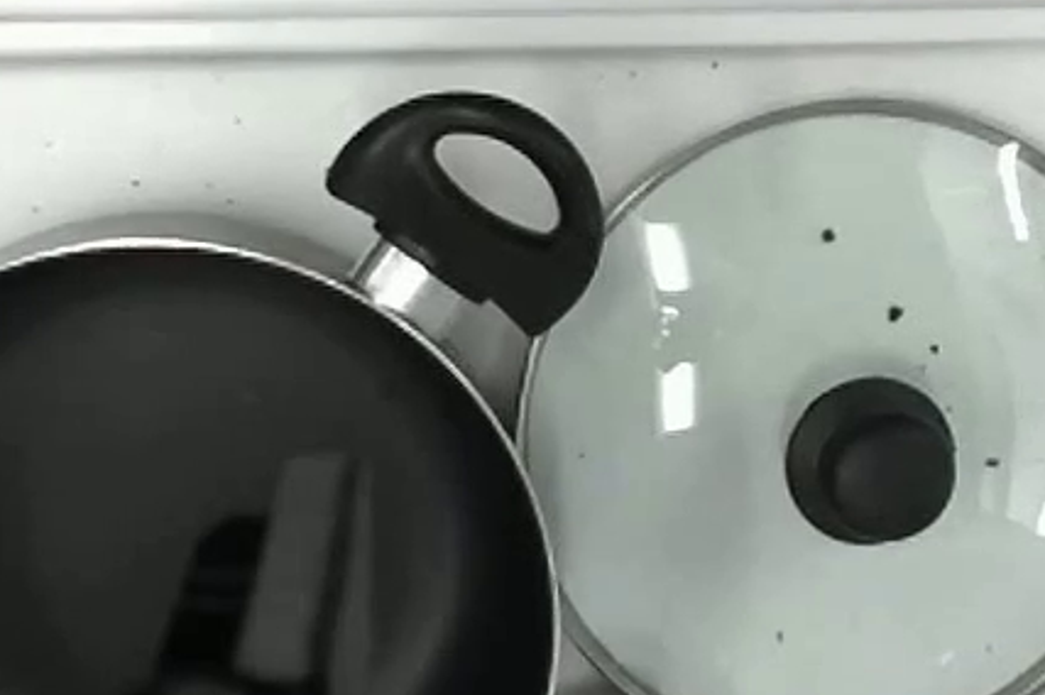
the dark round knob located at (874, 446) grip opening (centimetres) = 6
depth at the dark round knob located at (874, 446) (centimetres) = 64
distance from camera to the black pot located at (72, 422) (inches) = 26
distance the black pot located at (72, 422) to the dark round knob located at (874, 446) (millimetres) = 290
